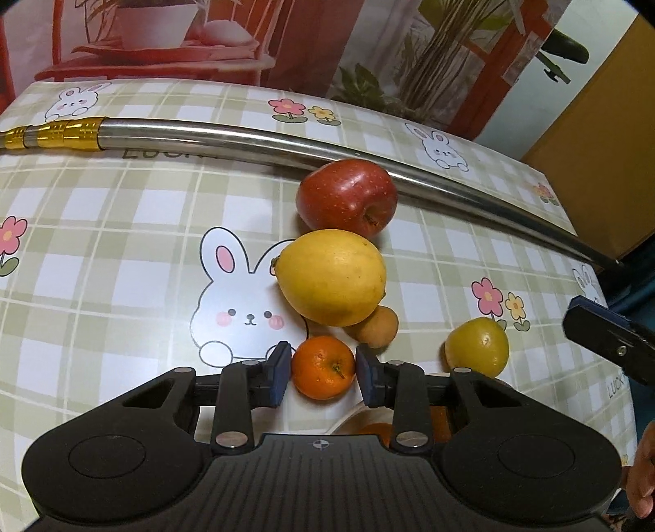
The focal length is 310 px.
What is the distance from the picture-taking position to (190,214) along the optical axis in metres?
0.191

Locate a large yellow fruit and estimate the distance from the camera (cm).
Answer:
(332,278), 15.4 cm

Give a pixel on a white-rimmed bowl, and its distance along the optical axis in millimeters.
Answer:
[348,418], 137 millimeters

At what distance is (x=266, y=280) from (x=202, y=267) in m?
0.040

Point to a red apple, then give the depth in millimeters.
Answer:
(346, 199), 178 millimeters

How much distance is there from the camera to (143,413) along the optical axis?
6.3 cm

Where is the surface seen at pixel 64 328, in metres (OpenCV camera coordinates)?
(-0.149, 0.030, 0.129)

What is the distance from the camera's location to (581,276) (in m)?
0.327

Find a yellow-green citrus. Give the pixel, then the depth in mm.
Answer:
[477, 347], 169 mm

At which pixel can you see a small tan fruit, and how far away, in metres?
[379,327], 0.173 metres

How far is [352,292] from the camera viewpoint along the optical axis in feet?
0.511

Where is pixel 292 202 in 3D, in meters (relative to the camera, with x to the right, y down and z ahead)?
(-0.022, -0.055, 0.223)

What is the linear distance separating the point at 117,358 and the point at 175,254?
2.85 inches

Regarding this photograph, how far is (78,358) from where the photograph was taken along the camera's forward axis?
0.126 m

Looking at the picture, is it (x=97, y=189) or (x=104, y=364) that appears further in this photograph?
(x=97, y=189)

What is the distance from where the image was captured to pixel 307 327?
180mm

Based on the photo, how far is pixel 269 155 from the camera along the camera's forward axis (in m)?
0.221

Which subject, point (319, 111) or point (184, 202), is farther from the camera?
point (319, 111)

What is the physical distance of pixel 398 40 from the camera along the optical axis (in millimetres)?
397

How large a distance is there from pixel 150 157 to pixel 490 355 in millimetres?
282

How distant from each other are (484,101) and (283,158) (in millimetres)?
554

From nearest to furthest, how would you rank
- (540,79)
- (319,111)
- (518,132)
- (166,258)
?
(166,258) → (319,111) → (540,79) → (518,132)

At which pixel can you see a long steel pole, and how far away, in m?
(287,143), 0.220 m
